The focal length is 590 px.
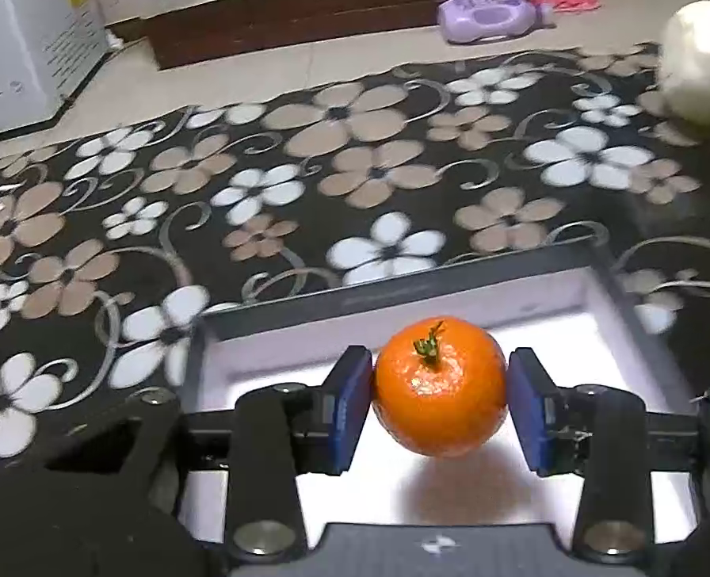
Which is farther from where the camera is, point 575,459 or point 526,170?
point 526,170

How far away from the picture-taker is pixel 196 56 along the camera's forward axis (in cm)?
171.7

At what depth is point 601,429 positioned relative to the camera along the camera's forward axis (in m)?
0.090

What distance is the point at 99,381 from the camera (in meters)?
0.286

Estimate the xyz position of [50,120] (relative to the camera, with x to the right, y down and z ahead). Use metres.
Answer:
(-0.969, -0.486, 1.623)

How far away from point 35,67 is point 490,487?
69.59 inches

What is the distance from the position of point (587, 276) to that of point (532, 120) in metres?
0.181

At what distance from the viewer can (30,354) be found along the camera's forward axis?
30.6 centimetres

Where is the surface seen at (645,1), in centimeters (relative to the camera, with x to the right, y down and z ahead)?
(96.0, -95.8, 164.8)

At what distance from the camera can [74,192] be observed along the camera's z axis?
1.373 feet

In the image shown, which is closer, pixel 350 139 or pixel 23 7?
pixel 350 139

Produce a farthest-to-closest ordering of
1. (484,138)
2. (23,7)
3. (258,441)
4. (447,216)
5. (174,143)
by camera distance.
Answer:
1. (23,7)
2. (174,143)
3. (484,138)
4. (447,216)
5. (258,441)

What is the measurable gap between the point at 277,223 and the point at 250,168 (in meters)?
0.067

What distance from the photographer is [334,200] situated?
0.357m

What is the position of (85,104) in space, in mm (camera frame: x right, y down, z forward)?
(-874, -551, 1677)

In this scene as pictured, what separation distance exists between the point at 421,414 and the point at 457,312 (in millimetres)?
109

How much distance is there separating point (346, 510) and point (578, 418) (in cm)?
13.6

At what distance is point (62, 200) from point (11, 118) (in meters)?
1.499

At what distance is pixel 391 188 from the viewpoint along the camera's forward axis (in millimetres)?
357

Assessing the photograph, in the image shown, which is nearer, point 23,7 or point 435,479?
point 435,479

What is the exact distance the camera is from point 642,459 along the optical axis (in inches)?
3.01

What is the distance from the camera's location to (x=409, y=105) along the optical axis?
422 millimetres

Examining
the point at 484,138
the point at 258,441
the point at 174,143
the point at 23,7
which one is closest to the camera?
the point at 258,441
